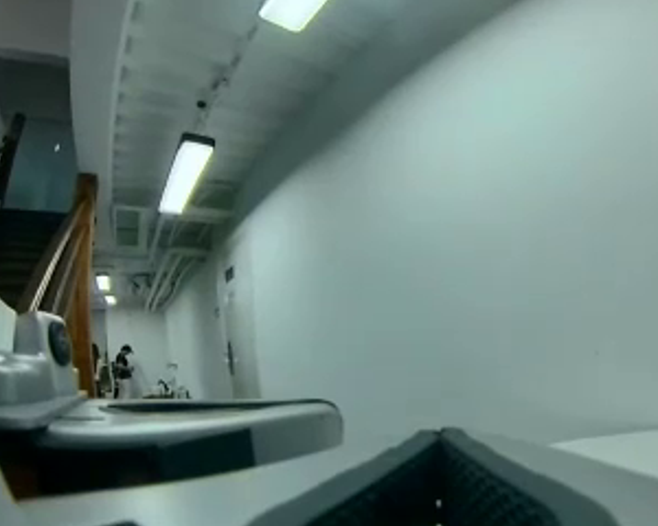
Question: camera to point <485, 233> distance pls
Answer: Approx. 95.2 centimetres.

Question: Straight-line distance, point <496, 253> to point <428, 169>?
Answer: Approx. 44.0 centimetres.

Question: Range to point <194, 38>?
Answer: Approx. 154.5 centimetres.

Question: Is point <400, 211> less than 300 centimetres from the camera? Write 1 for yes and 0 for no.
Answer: 1

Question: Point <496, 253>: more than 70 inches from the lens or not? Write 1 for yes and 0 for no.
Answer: 0

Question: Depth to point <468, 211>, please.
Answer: Approx. 101.5 centimetres.

